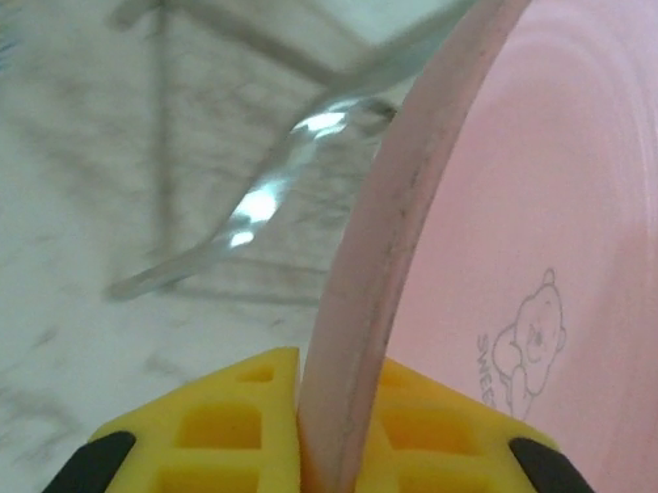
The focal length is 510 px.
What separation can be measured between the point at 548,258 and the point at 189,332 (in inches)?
14.15

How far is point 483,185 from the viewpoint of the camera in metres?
0.125

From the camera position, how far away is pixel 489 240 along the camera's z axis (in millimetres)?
131

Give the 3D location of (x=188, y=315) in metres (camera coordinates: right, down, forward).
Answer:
(-0.124, 0.060, 0.452)

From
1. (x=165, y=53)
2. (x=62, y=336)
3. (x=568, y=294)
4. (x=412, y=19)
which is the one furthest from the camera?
(x=412, y=19)

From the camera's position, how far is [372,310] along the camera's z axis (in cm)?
6.1

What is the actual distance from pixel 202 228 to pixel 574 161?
0.389 m

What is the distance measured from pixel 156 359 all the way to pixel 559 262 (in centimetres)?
34.9

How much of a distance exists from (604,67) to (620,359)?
0.333 ft

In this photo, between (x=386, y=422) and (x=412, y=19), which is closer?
(x=386, y=422)

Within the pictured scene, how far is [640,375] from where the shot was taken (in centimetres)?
18.7

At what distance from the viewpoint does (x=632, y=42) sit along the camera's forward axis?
140 millimetres

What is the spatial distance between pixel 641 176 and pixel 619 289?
0.039 meters

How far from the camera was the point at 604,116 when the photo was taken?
150 millimetres

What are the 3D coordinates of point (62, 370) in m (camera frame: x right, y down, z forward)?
(-0.190, 0.088, 0.362)

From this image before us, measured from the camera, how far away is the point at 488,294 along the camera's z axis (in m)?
0.135

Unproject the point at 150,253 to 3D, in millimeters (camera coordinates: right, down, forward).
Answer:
(-154, 6, 439)

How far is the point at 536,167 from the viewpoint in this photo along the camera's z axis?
0.452 feet

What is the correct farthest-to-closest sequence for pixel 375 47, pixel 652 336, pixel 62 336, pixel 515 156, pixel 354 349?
pixel 375 47, pixel 62 336, pixel 652 336, pixel 515 156, pixel 354 349

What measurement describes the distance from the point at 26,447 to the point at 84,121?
25.3cm

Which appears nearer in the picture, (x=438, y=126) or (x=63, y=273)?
(x=438, y=126)

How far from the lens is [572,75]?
0.442 feet

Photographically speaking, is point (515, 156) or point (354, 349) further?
point (515, 156)
